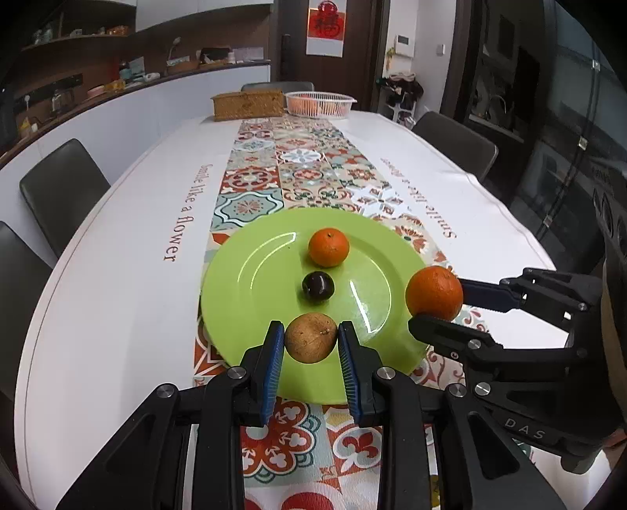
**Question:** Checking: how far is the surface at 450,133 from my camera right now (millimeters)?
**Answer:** 577 millimeters.

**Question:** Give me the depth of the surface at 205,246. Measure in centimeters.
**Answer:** 27.0 centimeters.

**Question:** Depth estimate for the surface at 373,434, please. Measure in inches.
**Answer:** 5.6 inches.

